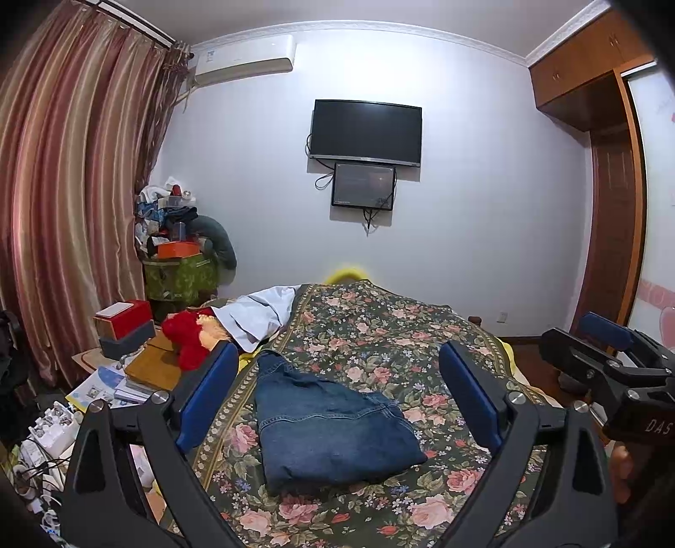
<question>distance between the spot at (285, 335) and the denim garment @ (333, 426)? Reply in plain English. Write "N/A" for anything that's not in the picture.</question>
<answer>About 45 centimetres apart.</answer>
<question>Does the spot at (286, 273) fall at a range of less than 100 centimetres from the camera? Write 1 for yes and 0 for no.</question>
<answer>0</answer>
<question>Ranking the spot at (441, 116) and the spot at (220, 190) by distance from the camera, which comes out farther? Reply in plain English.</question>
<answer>The spot at (220, 190) is the more distant one.</answer>
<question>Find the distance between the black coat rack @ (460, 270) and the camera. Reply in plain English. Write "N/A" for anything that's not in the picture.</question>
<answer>N/A</answer>
